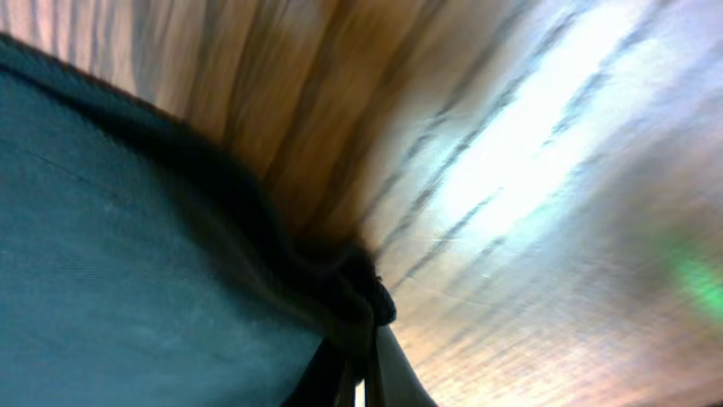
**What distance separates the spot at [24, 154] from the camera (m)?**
approx. 0.073 metres

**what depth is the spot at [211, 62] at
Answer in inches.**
approx. 2.4 inches

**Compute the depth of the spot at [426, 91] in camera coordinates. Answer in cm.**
approx. 6.2 centimetres

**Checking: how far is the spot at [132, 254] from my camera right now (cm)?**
approx. 9.0 centimetres

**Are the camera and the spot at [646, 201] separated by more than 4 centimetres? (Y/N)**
Y

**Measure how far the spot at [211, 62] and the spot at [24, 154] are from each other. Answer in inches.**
approx. 1.8 inches

